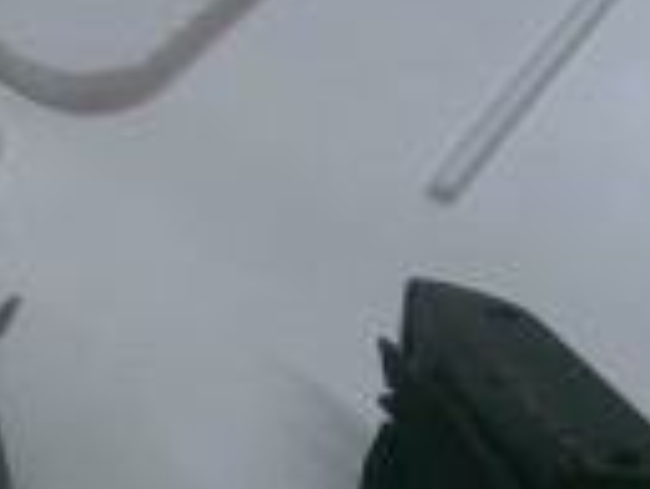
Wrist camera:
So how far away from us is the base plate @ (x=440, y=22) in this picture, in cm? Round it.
16
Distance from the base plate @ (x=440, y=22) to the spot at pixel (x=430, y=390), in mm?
84
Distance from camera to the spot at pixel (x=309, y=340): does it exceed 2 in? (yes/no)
Yes
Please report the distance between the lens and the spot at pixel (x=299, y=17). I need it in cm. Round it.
16
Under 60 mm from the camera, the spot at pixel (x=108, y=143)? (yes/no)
No
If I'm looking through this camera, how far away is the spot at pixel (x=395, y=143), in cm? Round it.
14
